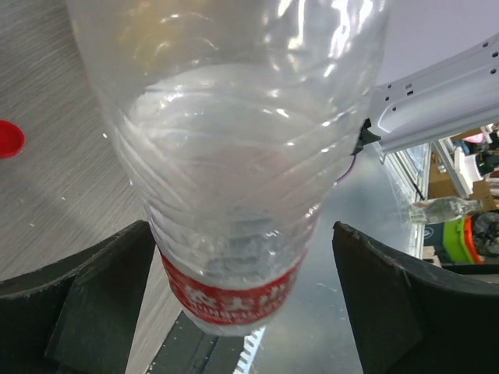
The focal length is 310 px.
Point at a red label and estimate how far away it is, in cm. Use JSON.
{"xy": [215, 305], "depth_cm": 10.4}
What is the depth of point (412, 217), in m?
0.870
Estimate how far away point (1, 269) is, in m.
0.248
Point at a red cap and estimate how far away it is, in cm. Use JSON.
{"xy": [11, 134], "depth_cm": 26.9}
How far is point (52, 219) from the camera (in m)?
0.279
